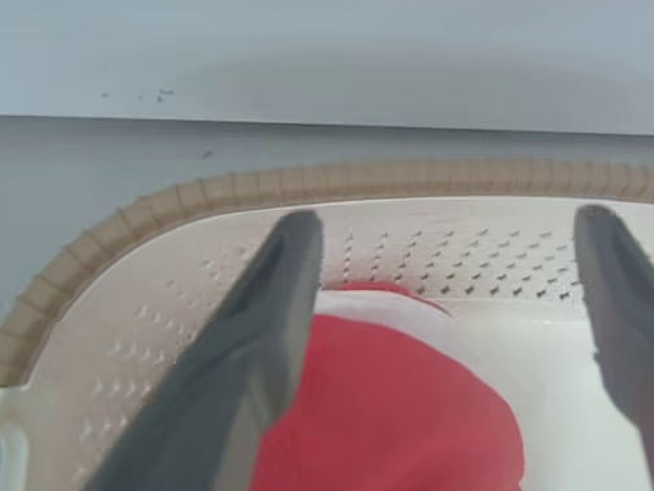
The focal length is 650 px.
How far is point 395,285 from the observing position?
314mm

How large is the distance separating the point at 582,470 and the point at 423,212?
0.586 feet

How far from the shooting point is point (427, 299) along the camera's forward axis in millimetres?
322

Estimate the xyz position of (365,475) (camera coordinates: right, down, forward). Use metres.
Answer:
(0.015, 0.087, 0.257)

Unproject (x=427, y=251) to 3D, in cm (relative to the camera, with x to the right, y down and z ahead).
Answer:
(4.2, 0.3, 27.3)

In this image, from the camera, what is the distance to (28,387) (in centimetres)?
20.0

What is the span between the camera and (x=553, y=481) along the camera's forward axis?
1.054 ft

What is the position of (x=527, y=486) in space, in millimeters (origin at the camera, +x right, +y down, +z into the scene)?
(99, 120, 321)

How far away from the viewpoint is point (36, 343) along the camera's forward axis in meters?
0.202

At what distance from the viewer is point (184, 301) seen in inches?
10.09

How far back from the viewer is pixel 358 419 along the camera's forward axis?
0.266 m

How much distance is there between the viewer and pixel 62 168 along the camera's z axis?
381 mm

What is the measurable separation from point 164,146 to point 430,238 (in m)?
0.179

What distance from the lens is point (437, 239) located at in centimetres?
26.0

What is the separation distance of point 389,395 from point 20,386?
0.431 ft
